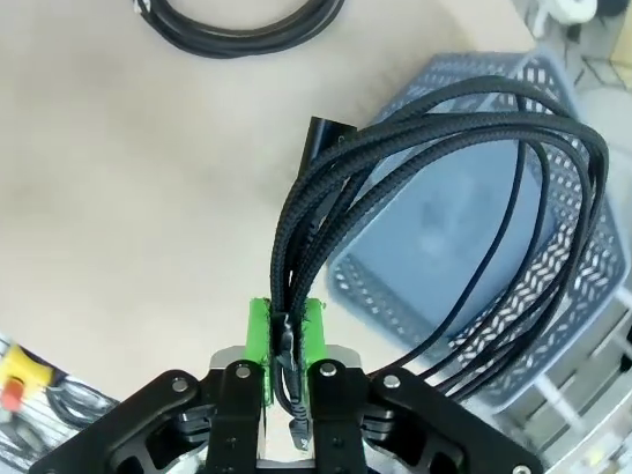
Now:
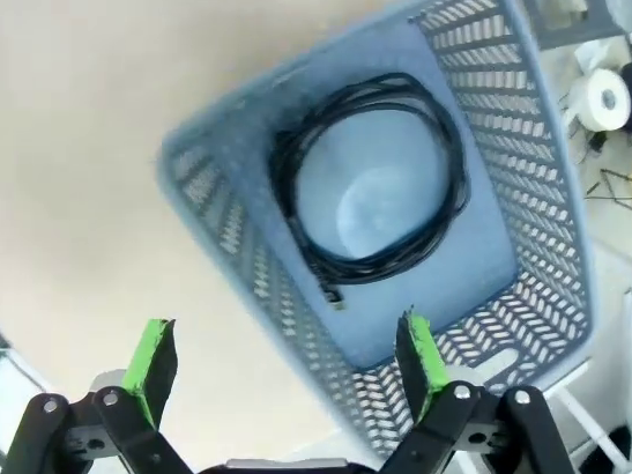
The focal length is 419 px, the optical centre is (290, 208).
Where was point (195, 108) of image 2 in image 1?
[284, 187]
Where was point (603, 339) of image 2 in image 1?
[620, 210]
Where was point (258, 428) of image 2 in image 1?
hidden
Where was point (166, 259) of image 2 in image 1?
hidden
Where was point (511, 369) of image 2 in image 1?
[570, 310]
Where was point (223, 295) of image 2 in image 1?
[338, 319]
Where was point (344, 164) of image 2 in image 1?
[416, 193]
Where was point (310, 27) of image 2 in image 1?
[364, 87]
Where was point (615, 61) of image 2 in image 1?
out of view
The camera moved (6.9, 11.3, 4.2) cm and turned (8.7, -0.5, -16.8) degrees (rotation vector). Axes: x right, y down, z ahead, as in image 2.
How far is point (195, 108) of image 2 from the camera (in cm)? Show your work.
Match in image 1: (284, 187)
Lens distortion: small
With the camera's turn undone = (284, 187) rotated by (-8.7, 0.5, 16.8) degrees = (285, 250)
Shift in y = 250 - 108 = 142 px
Pixels from centre = 250 - 208 = 42 px
Depth = (focal length * move down - pixels from centre * move ahead) / shift = (419 * 11.3 - 42 * 4.2) / 142 = (4734.7 - 176.4) / 142 = 4558.3 / 142 = 32.1 cm
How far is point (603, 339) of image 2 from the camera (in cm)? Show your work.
Match in image 1: (620, 210)
Lens distortion: too large to triangulate
Depth ≈ 157.8 cm
